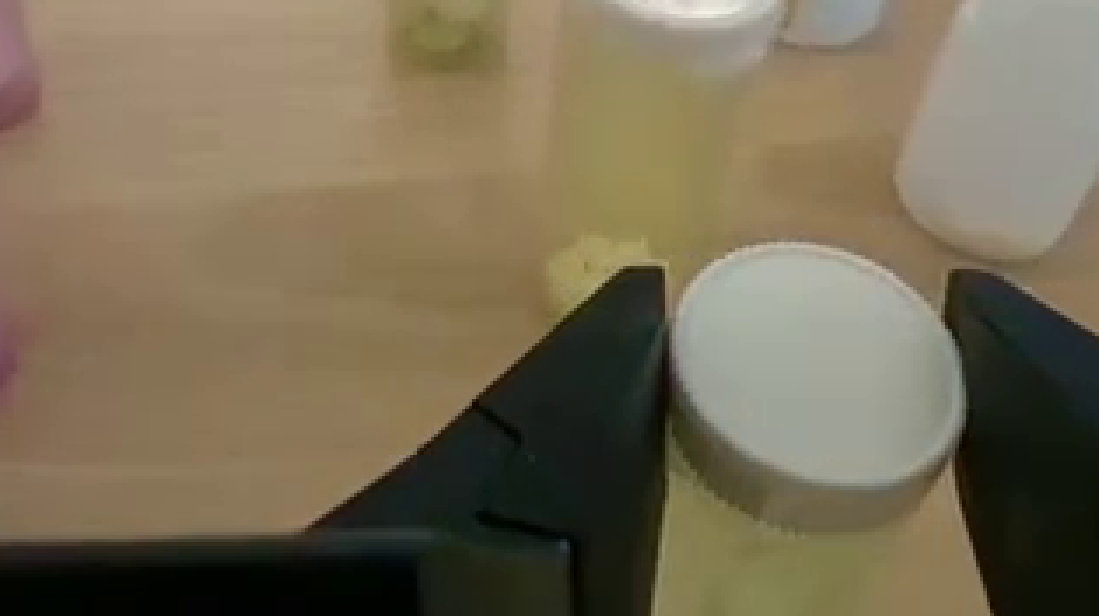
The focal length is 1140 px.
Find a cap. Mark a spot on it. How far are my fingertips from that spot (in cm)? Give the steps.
Where the fingertips would meet: at (811, 341), depth ≈ 11.0 cm
Cap: at (817, 362), depth ≈ 9.6 cm
Forward = object depth - fingertip depth = 9.6 - 11.0 = -1.4 cm
Right of the fingertips ≈ -0.1 cm
Down from the fingertips ≈ -0.1 cm
Straight-line distance = √(forward² + right² + down²) = √((-1.4)² + (-0.1)² + (-0.1)²) = 1.4 cm
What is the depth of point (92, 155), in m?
0.179
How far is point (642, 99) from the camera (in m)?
0.141
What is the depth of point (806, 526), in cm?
9.1
